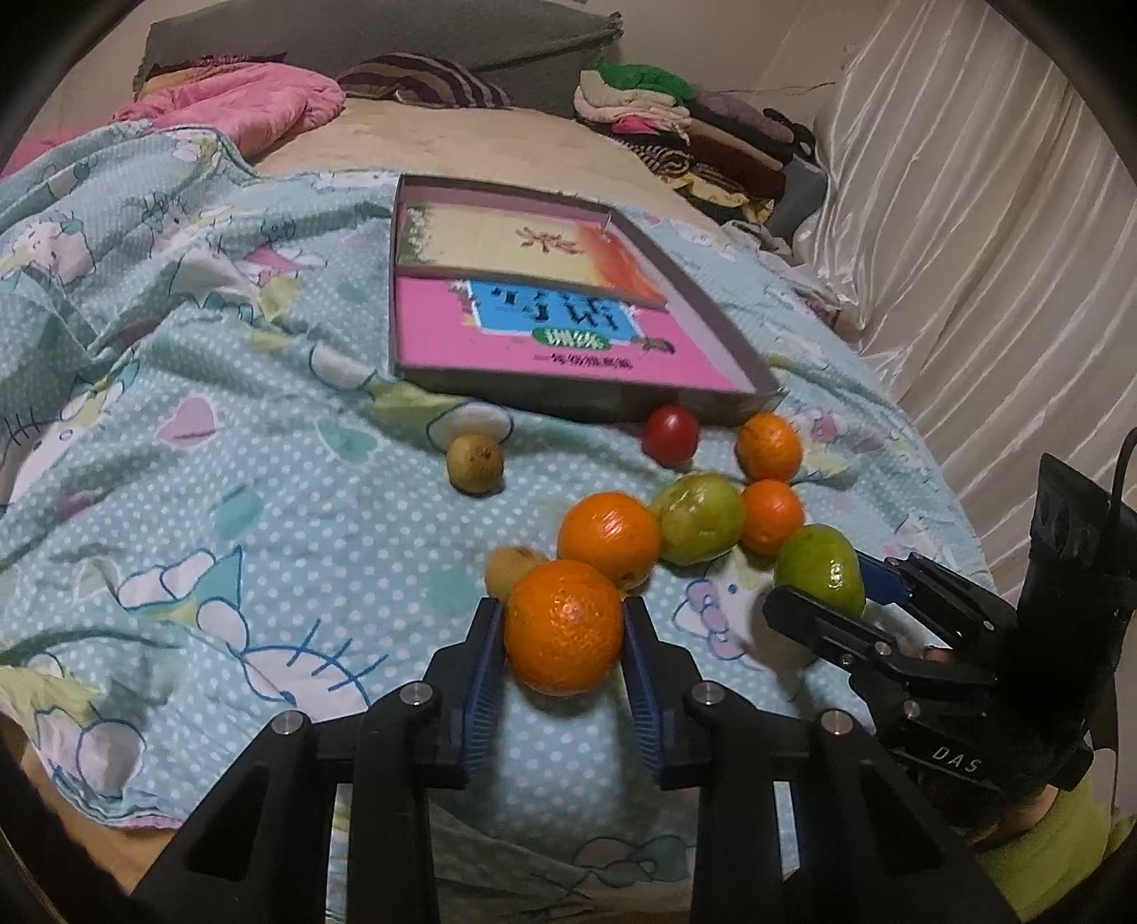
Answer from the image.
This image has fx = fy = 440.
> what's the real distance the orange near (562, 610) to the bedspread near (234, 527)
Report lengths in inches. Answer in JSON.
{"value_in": 4.5}
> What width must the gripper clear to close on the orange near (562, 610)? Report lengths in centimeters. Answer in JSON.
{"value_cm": 3.1}
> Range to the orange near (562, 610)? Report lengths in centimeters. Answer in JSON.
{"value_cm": 10.6}
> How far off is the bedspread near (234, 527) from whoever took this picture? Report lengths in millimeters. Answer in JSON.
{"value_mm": 118}
